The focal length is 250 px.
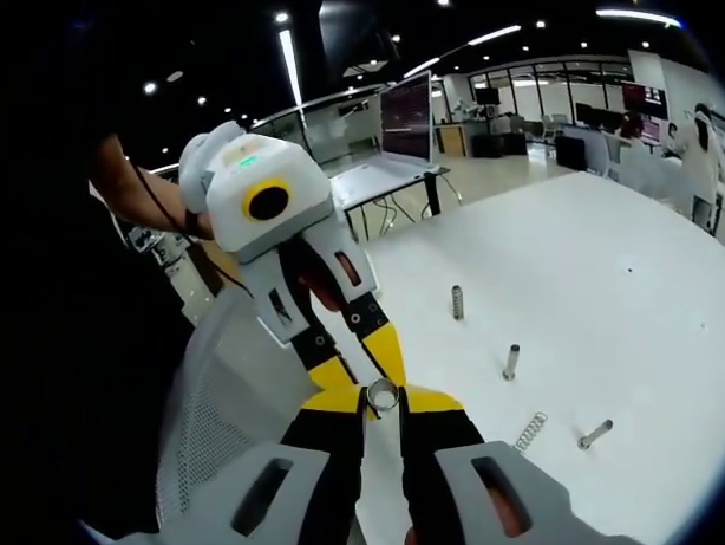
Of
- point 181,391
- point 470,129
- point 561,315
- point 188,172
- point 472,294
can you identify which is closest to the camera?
point 188,172

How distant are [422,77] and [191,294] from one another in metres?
3.397

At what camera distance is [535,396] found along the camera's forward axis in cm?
21.0

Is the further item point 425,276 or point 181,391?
point 425,276

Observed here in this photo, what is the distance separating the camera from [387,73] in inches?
183.16

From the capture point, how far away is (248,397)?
268 millimetres

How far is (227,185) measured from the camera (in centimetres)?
10.4

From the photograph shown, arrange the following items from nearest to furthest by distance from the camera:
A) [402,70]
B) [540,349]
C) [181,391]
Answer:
[181,391] → [540,349] → [402,70]

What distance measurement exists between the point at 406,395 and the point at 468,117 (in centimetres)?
581.4

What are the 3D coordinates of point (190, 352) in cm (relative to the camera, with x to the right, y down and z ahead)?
(-19.4, 8.8, 22.2)

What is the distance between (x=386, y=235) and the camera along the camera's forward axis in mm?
654

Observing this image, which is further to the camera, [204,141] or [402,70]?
[402,70]

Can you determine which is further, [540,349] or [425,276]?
[425,276]

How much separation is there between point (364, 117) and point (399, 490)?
651.3cm

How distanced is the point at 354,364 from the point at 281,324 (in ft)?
0.737

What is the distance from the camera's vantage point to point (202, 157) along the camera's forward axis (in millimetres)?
110

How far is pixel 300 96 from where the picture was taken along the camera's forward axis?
189.42 inches

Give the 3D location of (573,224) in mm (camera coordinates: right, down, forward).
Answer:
(515, -125, 445)

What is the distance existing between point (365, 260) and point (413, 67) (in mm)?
6663

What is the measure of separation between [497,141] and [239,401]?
211.70 inches

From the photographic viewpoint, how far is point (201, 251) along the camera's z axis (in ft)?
6.577

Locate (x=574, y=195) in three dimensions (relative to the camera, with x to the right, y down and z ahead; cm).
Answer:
(67.5, -25.5, 56.1)

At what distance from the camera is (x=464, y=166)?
3.889 metres
